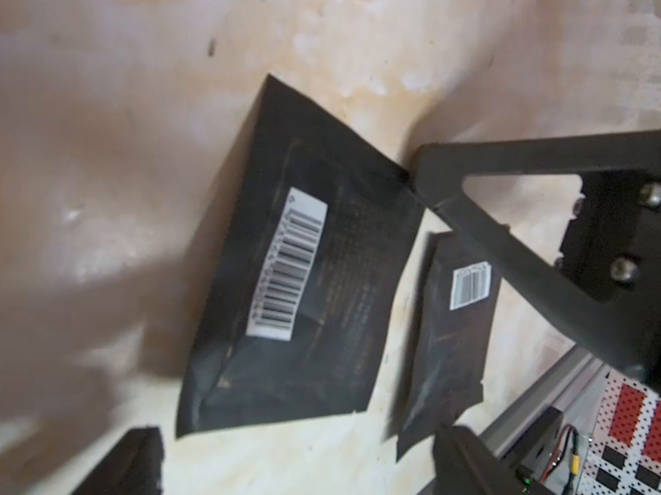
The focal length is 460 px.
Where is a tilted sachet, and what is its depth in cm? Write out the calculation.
Pixel: (307, 283)
Edges: (268, 424), (349, 127)
Size in the image = sqrt((349 - 268)**2 + (424 - 127)**2) = 308 px
Physical size ~ 8.5 cm
Depth = focal length * physical size / size in the image = 460 * 8.5 / 308 = 12.7 cm
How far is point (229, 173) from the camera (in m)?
0.11
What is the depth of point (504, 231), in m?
0.14
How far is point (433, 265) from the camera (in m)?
0.18
